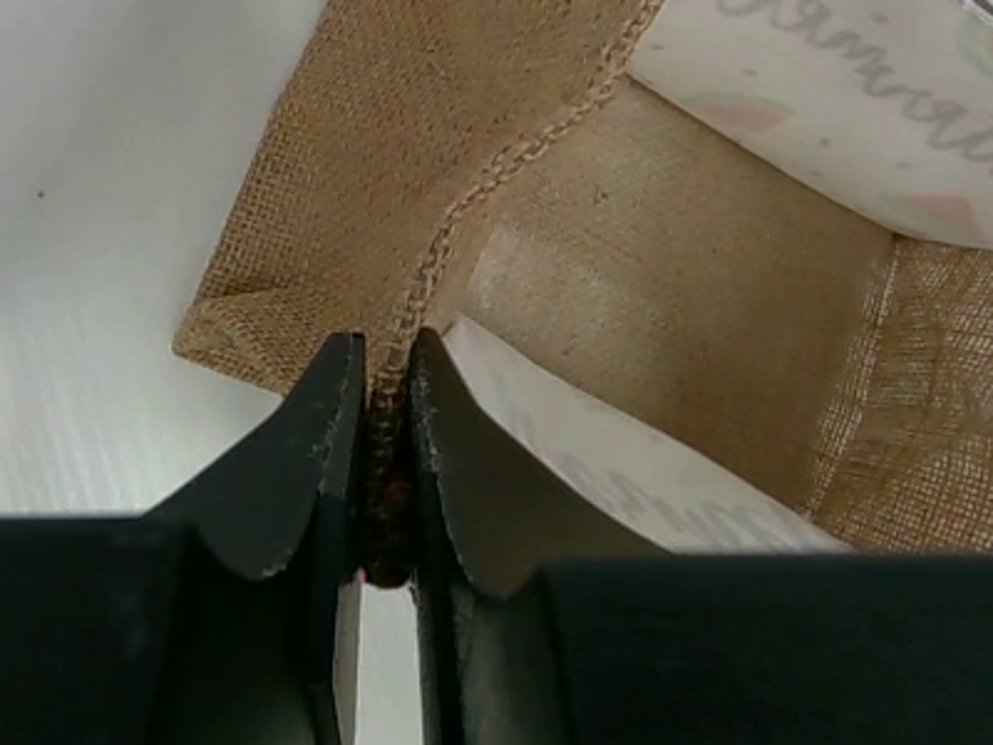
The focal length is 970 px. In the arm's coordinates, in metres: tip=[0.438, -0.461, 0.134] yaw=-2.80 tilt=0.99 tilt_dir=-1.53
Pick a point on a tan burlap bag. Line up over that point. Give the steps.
Tan burlap bag: pixel (525, 55)
Going straight down, the gripper lands at: (226, 329)
Error right in the picture ≈ 0.027 m
Error up in the picture ≈ 0.049 m
Picture right, in the arm's axes = (cos(yaw), sin(yaw)) = (cos(-2.80), sin(-2.80)) = (-0.942, -0.335)
Picture up, in the arm's axes = (-sin(yaw), cos(yaw)) = (0.335, -0.942)
Move = error right × picture right + error up × picture up = 0.027 × (-0.942, -0.335) + 0.049 × (0.335, -0.942) = (-0.009, -0.055) m
New position = tip + move = (0.438, -0.461) + (-0.009, -0.055) = (0.429, -0.516) m
Length of the move = √((-0.009)² + (-0.055)²) = 0.056 m
Lined up before moving (within 0.02 m)? 0.056 ≥ 0.02, so no
